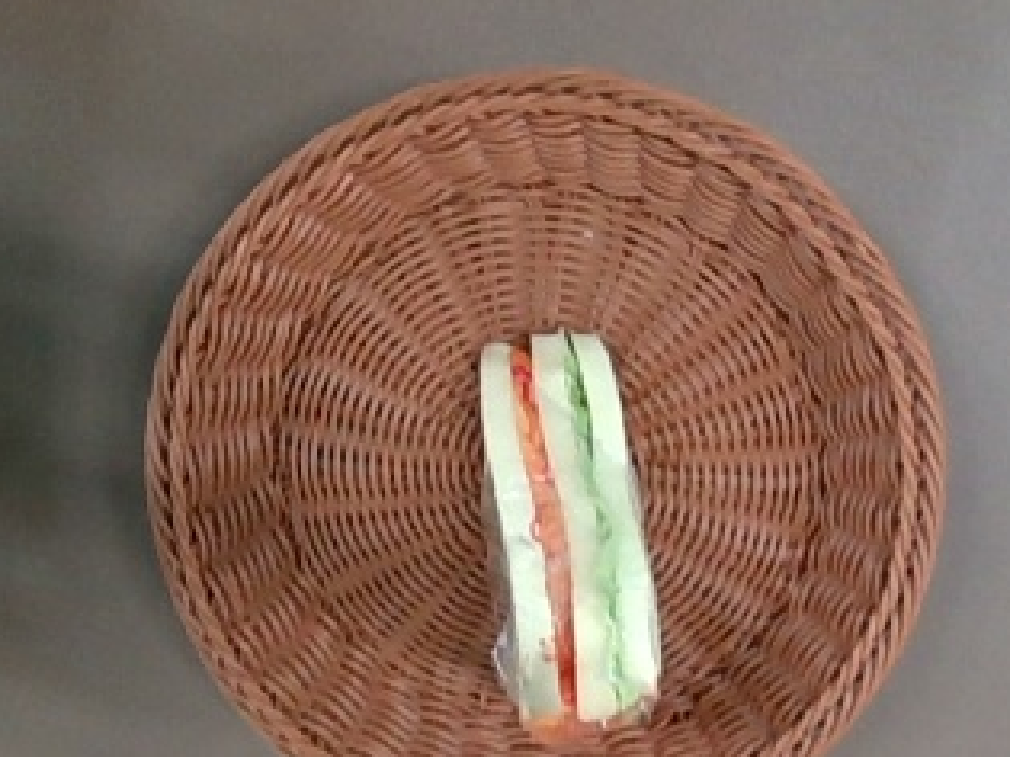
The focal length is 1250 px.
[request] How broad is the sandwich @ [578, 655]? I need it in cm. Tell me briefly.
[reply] About 5.0 cm.
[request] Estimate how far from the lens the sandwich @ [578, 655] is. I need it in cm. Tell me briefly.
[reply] Looks like 40.8 cm.
